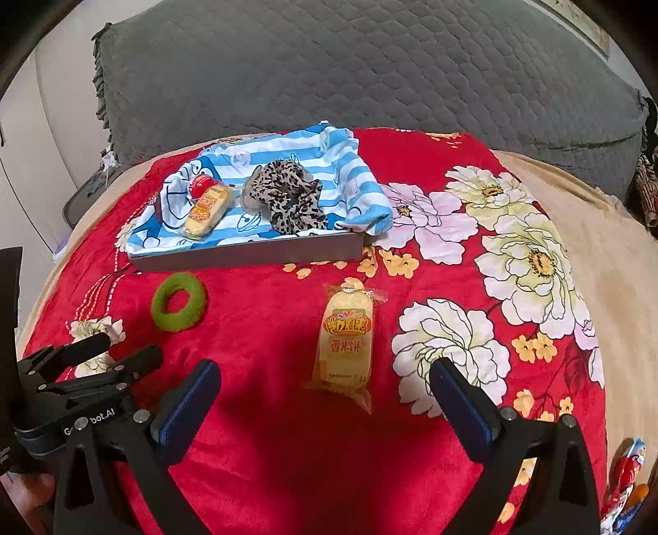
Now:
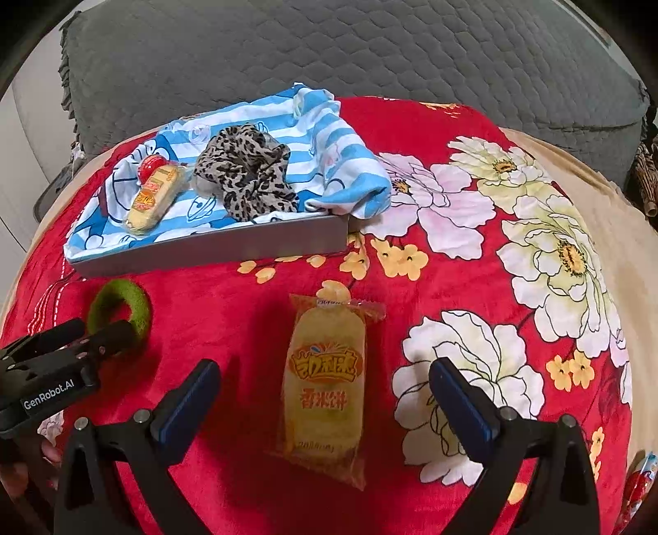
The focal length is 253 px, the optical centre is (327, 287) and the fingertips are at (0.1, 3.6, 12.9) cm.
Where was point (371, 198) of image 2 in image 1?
[379, 221]
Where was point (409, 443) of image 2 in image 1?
[403, 386]
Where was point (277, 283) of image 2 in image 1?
[312, 279]
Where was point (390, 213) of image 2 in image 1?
[393, 231]
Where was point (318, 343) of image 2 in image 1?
[343, 312]
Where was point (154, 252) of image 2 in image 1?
[214, 253]
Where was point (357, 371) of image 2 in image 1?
[368, 328]
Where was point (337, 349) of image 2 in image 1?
[355, 315]
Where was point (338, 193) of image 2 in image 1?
[357, 217]
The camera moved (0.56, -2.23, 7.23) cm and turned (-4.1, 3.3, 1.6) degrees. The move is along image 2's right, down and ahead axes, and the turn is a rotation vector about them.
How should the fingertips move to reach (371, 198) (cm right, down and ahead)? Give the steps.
Match in image 1: (379, 221)
Lens distortion: small
With the camera's turn undone = (379, 221) rotated by (4.1, -3.3, -1.6) degrees = (363, 201)
Disparity in x = 363 - 371 = -8 px, too small to triangulate
Depth by eye ≈ 14.4 cm
Right of the camera ≈ 2.7 cm
Down from the camera ≈ -5.4 cm
From the fingertips = (right, down, depth) - fingertips = (2.7, -5.4, 14.4) - (0.1, 3.6, 12.9) = (2.6, -9.0, 1.5) cm
If I closed now, would that point be between the fingertips? no
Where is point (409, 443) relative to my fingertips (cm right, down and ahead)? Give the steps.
Match in image 1: (403, 386)
Lens distortion: too large to triangulate
Depth by eye ≈ 11.0 cm
Right of the camera ≈ 4.3 cm
Down from the camera ≈ 8.2 cm
From the fingertips = (right, down, depth) - fingertips = (4.3, 8.2, 11.0) - (0.1, 3.6, 12.9) = (4.2, 4.6, -1.9) cm
If I closed now, would that point be between the fingertips? no
